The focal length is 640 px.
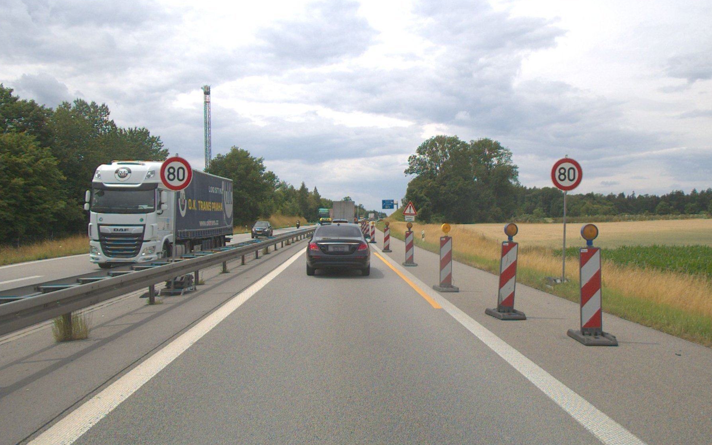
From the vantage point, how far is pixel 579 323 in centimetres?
886

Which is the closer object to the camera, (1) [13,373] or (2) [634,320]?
(1) [13,373]

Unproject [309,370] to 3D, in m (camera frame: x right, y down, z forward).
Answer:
(-0.48, 1.45, 6.59)

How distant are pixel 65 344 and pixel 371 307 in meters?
5.11

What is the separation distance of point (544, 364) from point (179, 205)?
21.9 m

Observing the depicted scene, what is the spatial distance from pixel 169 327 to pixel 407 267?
1311cm

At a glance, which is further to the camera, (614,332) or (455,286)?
(455,286)

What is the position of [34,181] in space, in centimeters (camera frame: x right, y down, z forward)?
(-3130, -384, 6232)

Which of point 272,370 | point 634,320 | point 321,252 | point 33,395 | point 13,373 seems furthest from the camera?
point 321,252

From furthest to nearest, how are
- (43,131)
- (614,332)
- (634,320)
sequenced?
(43,131) → (634,320) → (614,332)

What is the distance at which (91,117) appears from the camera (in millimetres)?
78333

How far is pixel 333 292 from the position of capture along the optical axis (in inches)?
554

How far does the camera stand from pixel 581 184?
49.0ft

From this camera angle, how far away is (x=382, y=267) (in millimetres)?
21739

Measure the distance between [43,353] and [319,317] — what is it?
3.98 metres

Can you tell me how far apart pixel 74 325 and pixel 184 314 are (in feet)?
7.14

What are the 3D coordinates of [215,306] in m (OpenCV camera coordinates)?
(-2.52, 1.43, 11.46)

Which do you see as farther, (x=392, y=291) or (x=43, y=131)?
(x=43, y=131)

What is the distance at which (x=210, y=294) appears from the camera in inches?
553

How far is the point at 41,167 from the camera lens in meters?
62.9

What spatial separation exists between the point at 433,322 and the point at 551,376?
3606 mm

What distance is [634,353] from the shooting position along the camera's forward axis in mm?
7545

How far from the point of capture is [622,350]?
7.70 m
